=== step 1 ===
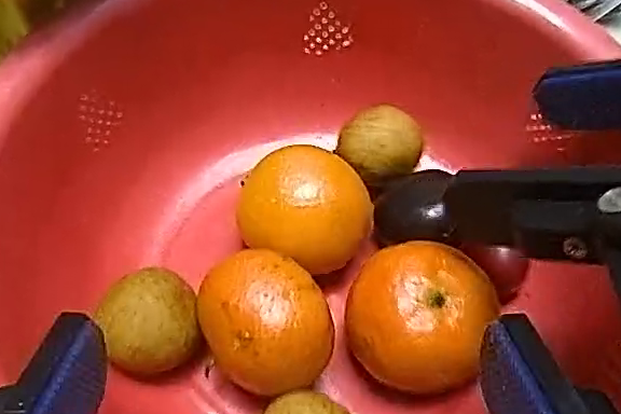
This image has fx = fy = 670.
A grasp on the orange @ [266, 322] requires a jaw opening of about 30 millimetres.
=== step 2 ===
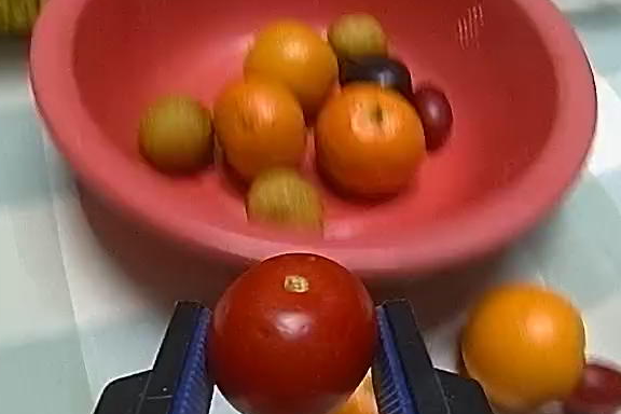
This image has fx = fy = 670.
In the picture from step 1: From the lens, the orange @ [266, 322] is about 147 millimetres away.
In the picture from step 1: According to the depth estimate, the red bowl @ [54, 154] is 170 millimetres from the camera.
